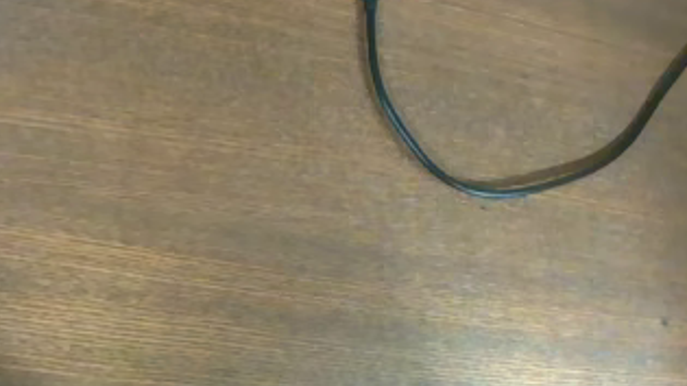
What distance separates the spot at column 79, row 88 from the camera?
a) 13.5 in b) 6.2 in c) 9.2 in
a)

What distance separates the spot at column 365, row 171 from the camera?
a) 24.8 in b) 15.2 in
b)

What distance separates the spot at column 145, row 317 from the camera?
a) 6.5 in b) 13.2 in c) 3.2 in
b)

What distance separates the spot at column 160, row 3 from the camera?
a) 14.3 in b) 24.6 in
a)

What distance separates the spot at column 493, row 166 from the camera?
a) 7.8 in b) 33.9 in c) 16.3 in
c)

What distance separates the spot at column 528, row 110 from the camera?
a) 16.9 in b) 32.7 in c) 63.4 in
a)

